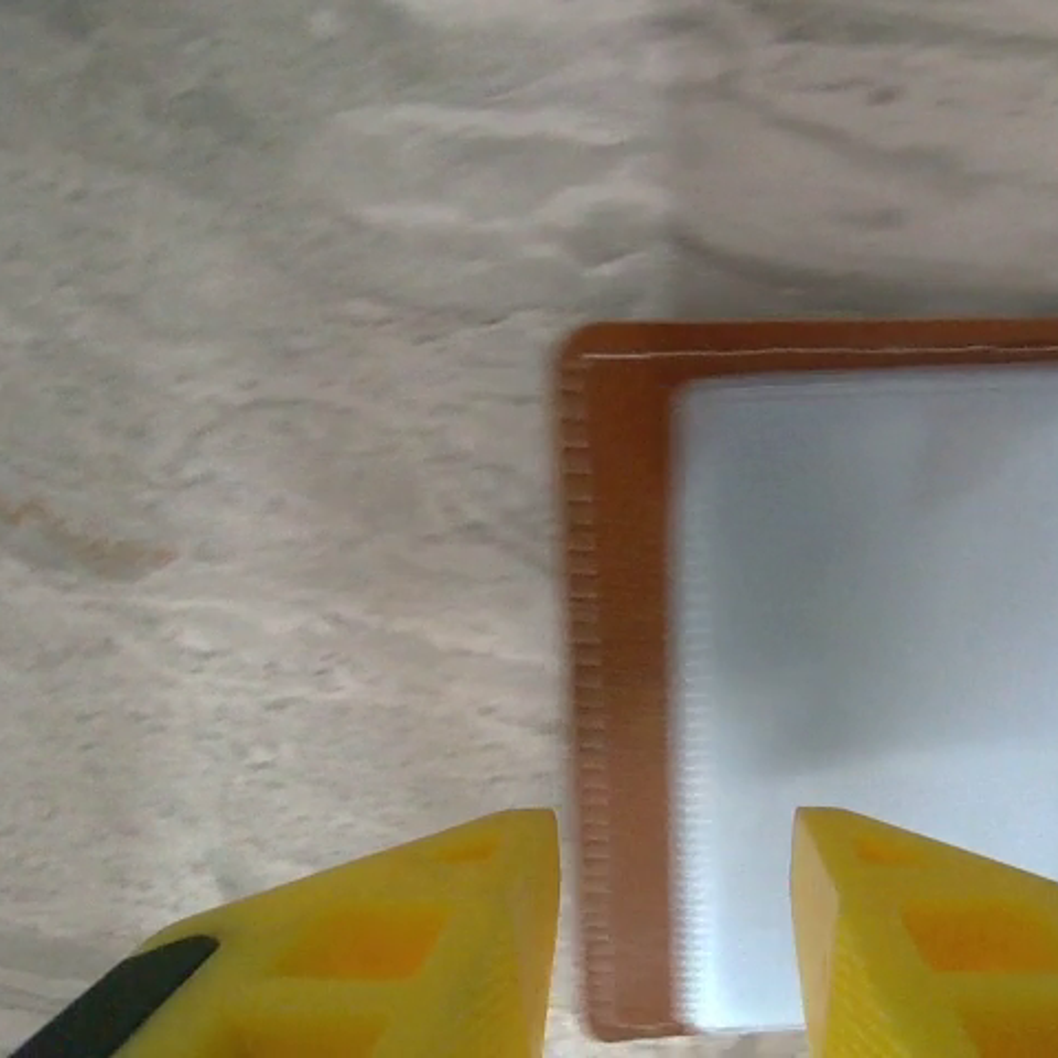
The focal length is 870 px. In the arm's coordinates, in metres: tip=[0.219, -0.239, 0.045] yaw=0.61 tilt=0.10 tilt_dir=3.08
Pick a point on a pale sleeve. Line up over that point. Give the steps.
Pale sleeve: at (937, 664)
Going straight down, the gripper lands at: (690, 698)
Offset right in the image ≈ 0.033 m
Offset up in the image ≈ 0.009 m
Image right, in the arm's axes = (cos(yaw), sin(yaw)) = (cos(0.61), sin(0.61)) = (0.820, 0.573)
Image up, in the arm's axes = (-sin(yaw), cos(yaw)) = (-0.573, 0.820)
Move = offset right × image right + offset up × image up = 0.033 × (0.820, 0.573) + 0.009 × (-0.573, 0.820) = (0.022, 0.026) m
New position = tip + move = (0.219, -0.239) + (0.022, 0.026) = (0.241, -0.213) m
Distance to move = √(0.022² + 0.026²) = 0.034 m
Lined up before moving (within 0.02 m)? 0.034 ≥ 0.02, so no
